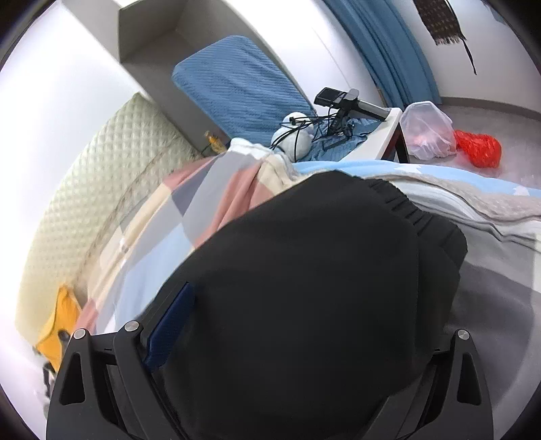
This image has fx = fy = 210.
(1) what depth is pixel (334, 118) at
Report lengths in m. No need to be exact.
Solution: ~0.55 metres.
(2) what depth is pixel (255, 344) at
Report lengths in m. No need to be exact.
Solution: ~0.07 metres.
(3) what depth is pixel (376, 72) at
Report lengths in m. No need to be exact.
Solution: ~0.95 metres.
